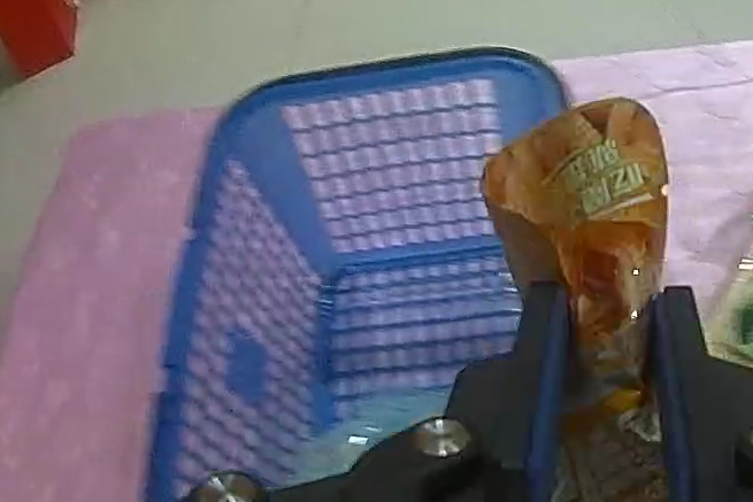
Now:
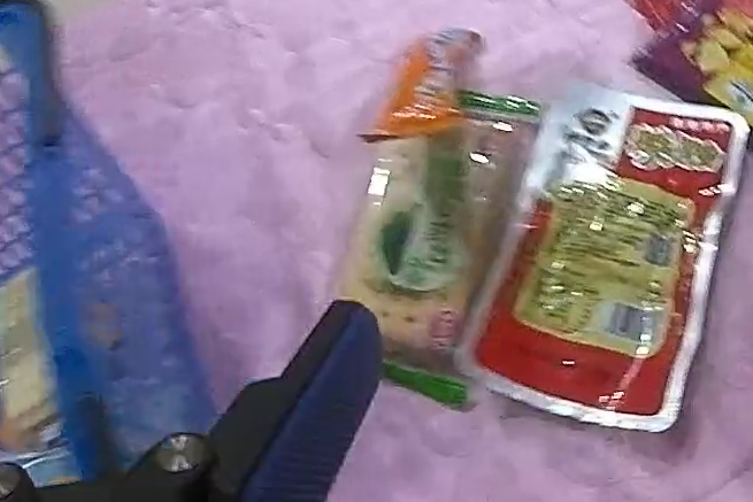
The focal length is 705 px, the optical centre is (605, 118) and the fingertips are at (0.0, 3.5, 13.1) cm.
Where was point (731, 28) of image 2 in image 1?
out of view
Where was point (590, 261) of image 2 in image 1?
out of view
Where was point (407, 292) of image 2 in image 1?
[752, 359]
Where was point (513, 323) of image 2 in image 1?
out of view
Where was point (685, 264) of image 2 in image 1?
out of view
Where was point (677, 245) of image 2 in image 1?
out of view
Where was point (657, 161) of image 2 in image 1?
out of view
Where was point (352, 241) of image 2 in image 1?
[713, 315]
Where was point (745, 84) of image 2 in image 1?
out of view
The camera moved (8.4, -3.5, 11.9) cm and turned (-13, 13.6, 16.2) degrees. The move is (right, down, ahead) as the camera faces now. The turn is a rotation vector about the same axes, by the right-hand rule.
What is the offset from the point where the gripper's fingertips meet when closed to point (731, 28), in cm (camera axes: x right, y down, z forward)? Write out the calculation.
Same point in image 1: out of view, so can't triangulate
Depth by eye ≈ 31.7 cm
Right of the camera = (x - centre x) · depth / focal length = (731 - 605) · 31.7 / 705 = 5.7 cm
Down from the camera = (y - centre y) · depth / focal length = (28 - 118) · 31.7 / 705 = -4.0 cm
From the fingertips = (right, down, depth) - fingertips = (5.7, -4.0, 31.7) - (0.0, 3.5, 13.1) = (5.7, -7.5, 18.6) cm
If I closed now, would that point be between the fingertips? no
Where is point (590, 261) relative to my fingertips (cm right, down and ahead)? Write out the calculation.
Same point in image 1: out of view, so can't triangulate
Depth by eye ≈ 26.0 cm
Right of the camera = (x - centre x) · depth / focal length = (590 - 605) · 26.0 / 705 = -0.6 cm
Down from the camera = (y - centre y) · depth / focal length = (261 - 118) · 26.0 / 705 = 5.3 cm
From the fingertips = (right, down, depth) - fingertips = (-0.6, 5.3, 26.0) - (0.0, 3.5, 13.1) = (-0.6, 1.8, 12.9) cm
If I closed now, would that point be between the fingertips? no
